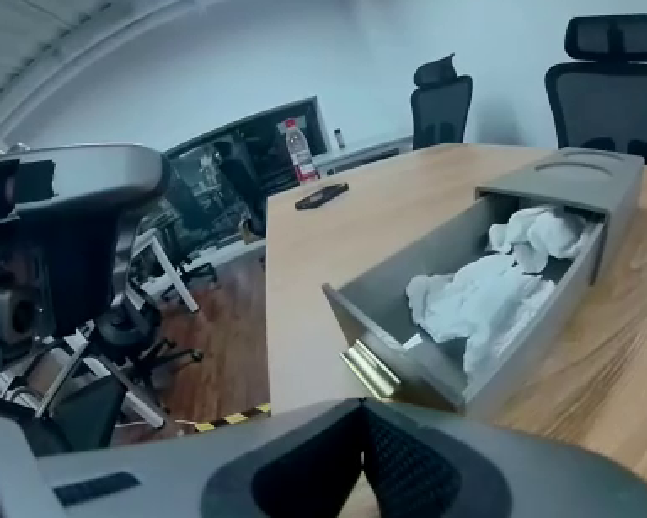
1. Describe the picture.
A robot gripper is near an open grey drawer holding crumpled white material on a wooden table, with office chairs and a bottle in the background.
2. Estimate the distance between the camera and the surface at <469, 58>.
Looks like 136 cm.
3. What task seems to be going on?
Opening or closing a drawer
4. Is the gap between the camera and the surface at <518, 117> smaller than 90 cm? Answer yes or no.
No
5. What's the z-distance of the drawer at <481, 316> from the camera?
I'd say 13 cm.
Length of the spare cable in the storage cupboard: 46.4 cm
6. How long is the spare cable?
46.4 cm
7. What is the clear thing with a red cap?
A plastic bottle
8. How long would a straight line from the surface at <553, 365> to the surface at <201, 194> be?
Around 318 cm, point to point.
